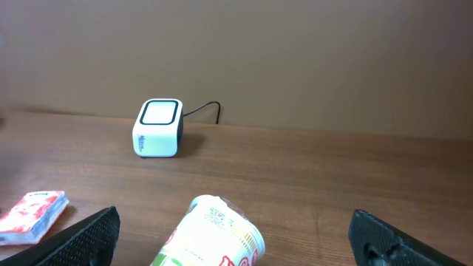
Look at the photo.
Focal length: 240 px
**Sorting items by how far they are from the camera, closest first, does the cup come after the white barcode scanner?
(A) no
(B) yes**
(A) no

**If the image is read out row by row starting from the top, is the white barcode scanner reached before the cup?
(A) no
(B) yes**
(B) yes

**If the photo were rotated a quarter turn counterclockwise, would the white barcode scanner end up nearer the top or bottom?
(A) bottom
(B) top**
(A) bottom

**Using clock directions with 12 straight ahead, is the white barcode scanner nearer 9 o'clock or 3 o'clock for someone behind the camera facing the same way?
(A) 3 o'clock
(B) 9 o'clock**
(B) 9 o'clock

